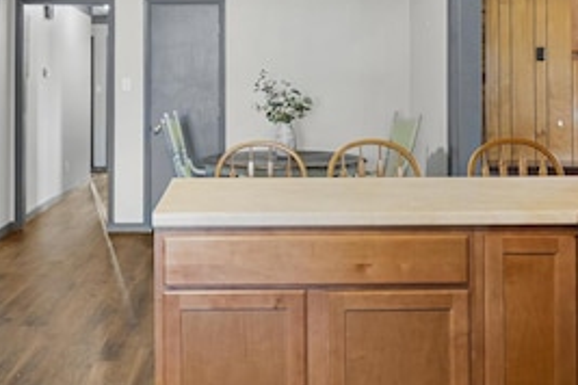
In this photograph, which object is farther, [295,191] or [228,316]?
[295,191]

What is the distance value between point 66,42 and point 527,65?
5.00 metres

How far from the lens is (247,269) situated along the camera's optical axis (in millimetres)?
1931

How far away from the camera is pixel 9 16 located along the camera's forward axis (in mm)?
5244

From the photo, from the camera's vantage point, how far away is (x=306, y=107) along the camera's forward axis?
5082mm

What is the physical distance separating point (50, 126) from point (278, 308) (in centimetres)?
544

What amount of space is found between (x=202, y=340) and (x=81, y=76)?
22.7 ft

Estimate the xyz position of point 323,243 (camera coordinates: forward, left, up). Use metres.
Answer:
(1.94, -0.09, -0.13)

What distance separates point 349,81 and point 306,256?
4.13 meters

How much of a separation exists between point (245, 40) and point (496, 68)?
2.10 m

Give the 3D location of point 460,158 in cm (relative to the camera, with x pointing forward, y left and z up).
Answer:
(472, -115, 25)

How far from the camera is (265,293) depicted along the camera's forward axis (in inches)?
76.7

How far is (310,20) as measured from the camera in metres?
5.74

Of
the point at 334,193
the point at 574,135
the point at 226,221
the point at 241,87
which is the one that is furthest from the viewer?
the point at 241,87

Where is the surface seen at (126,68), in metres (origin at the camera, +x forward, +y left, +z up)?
(5.56, 1.40, 1.07)

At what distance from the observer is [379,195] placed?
2236 mm

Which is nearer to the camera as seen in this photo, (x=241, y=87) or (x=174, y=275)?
(x=174, y=275)

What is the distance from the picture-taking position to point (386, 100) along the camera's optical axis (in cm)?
593

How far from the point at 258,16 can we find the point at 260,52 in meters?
0.32

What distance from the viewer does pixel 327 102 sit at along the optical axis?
5871mm

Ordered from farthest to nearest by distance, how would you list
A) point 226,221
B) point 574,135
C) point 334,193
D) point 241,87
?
point 241,87 > point 574,135 > point 334,193 > point 226,221

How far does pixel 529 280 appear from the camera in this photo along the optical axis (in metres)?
2.03

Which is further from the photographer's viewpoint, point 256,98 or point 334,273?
point 256,98
